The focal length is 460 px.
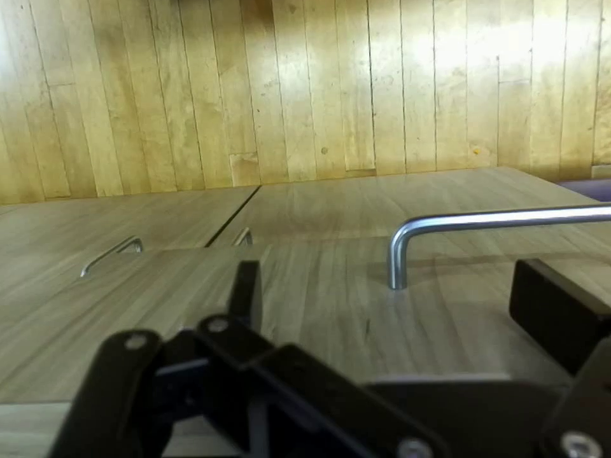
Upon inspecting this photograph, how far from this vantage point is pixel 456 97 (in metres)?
0.869

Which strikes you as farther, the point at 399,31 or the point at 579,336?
the point at 399,31

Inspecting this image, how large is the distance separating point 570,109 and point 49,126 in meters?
1.009

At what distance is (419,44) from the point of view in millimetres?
851

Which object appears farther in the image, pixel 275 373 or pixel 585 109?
pixel 585 109

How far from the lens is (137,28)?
87.6cm

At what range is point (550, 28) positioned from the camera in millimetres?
829

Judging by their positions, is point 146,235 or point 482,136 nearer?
point 146,235

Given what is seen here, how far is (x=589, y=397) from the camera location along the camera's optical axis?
0.080 meters

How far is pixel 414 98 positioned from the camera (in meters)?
0.875

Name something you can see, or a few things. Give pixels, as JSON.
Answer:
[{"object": "silver bar handle", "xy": [524, 220]}]

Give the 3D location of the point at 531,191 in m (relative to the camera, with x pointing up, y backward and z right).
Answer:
(0.051, -0.632, 0.305)

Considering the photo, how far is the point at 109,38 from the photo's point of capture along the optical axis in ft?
2.899

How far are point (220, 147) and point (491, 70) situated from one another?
0.531 meters

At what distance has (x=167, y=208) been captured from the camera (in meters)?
0.721

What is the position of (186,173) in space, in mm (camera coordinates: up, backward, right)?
(113, -939, -243)

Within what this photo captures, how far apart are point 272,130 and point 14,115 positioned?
1.732 feet

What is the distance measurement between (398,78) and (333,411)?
2.841 ft
